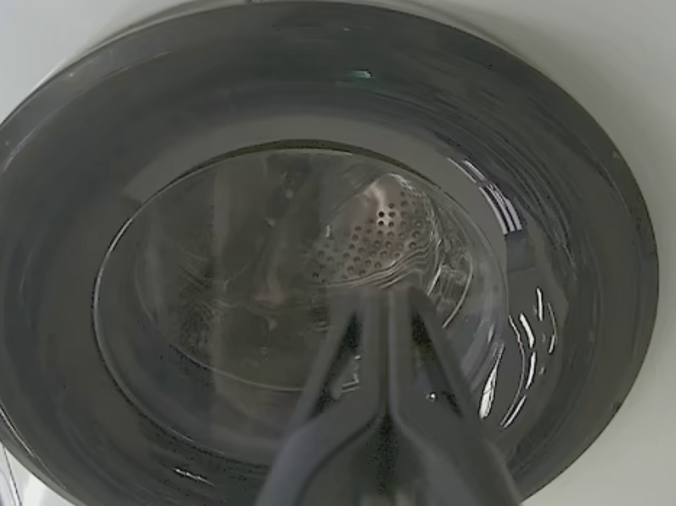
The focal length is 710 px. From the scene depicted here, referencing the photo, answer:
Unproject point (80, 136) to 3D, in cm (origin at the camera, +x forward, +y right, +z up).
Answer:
(38.1, -13.8, 6.2)

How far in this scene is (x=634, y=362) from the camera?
49.9 cm

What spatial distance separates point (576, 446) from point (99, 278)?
1.210 ft

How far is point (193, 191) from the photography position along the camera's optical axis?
47.5 cm

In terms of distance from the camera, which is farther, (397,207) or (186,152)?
(397,207)

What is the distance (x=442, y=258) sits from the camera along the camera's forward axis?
529 mm

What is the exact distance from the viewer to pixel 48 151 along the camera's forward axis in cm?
38.3

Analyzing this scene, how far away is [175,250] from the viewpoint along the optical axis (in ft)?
1.660

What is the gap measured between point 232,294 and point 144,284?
68mm

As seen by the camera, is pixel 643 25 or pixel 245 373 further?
pixel 245 373

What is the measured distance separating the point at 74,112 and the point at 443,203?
9.15 inches

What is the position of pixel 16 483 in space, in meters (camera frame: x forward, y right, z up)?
(0.596, -0.259, -0.186)

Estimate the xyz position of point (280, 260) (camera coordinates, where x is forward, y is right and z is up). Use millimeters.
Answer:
(540, -44, -6)

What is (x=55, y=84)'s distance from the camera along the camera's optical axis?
366 millimetres

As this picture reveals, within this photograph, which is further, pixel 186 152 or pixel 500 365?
pixel 500 365

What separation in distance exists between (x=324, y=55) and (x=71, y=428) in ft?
1.120

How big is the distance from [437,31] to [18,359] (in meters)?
0.352

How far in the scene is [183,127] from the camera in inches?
15.34

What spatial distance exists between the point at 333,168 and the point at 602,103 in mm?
180

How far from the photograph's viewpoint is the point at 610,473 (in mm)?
616

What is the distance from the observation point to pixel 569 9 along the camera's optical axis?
0.403 meters
